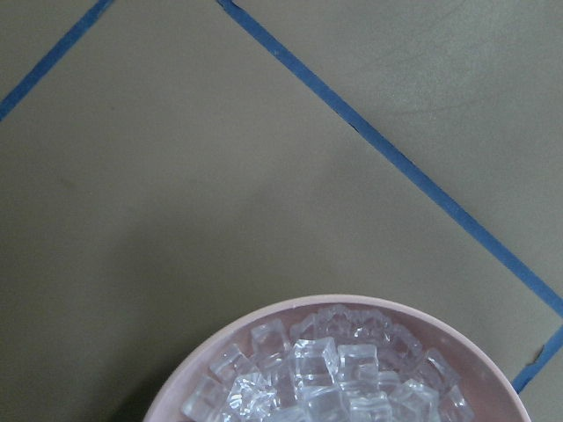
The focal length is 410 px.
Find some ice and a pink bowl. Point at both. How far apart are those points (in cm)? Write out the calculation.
Ice: at (315, 358), depth ≈ 23.5 cm
Pink bowl: at (495, 402), depth ≈ 21.0 cm
Difference across the image ≈ 9.2 cm
Depth difference = 23.5 − 21.0 = 2.5 cm
Total distance = √(difference across the image² + depth difference²) = √(9.2² + 2.5²) = 9.5 cm
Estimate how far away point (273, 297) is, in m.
0.290
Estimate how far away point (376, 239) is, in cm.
29.2
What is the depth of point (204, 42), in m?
0.292
